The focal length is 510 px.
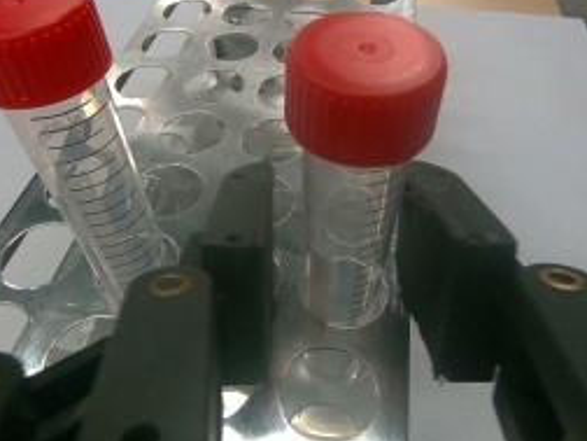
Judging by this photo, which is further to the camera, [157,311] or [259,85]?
[259,85]

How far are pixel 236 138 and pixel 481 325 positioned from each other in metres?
0.090

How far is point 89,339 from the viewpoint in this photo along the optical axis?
10.1 centimetres

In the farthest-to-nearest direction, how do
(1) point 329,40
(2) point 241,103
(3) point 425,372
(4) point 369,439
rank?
1. (3) point 425,372
2. (2) point 241,103
3. (4) point 369,439
4. (1) point 329,40

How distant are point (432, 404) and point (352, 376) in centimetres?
8.6

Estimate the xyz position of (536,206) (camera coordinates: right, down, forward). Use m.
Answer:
(0.112, -0.006, 0.231)

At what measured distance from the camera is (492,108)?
10.93 inches

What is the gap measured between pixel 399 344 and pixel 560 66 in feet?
0.900

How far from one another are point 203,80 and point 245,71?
0.014 m

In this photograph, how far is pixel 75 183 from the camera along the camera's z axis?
8.8 centimetres

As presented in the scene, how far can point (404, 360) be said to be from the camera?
10.2cm

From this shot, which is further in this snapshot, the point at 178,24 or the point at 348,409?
the point at 178,24

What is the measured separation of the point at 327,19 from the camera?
6.2 centimetres

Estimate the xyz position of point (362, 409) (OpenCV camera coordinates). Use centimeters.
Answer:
(1.3, 3.6, 9.6)

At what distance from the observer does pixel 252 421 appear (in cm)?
9.5

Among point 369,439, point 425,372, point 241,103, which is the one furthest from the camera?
point 425,372

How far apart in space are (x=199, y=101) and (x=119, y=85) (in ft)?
0.099

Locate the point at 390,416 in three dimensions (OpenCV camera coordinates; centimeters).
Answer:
(1.8, 3.7, 9.6)

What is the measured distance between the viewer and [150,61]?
0.173 m

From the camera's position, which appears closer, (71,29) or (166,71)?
(71,29)

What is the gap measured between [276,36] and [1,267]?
117mm

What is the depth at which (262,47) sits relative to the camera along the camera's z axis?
0.581ft

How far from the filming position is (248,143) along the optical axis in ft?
0.465
